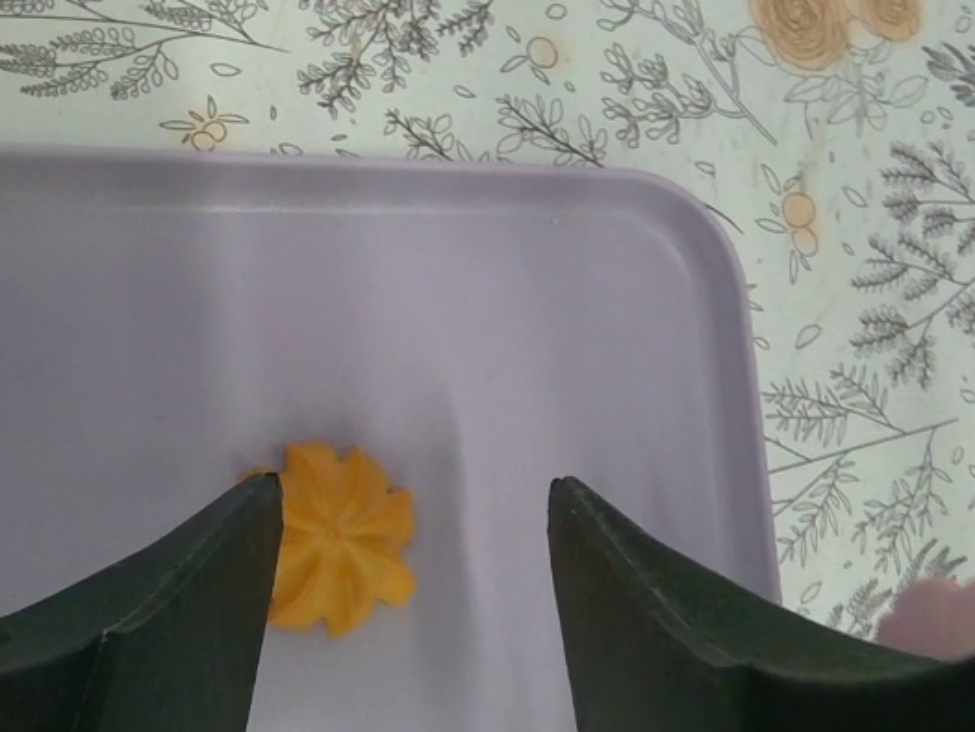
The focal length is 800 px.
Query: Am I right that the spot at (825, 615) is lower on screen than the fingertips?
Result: Yes.
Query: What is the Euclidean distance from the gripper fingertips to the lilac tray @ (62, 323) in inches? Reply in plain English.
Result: About 3.3 in from the lilac tray @ (62, 323).
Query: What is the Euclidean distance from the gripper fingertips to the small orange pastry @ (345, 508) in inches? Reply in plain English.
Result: About 1.2 in from the small orange pastry @ (345, 508).
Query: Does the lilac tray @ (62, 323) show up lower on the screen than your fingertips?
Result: No.
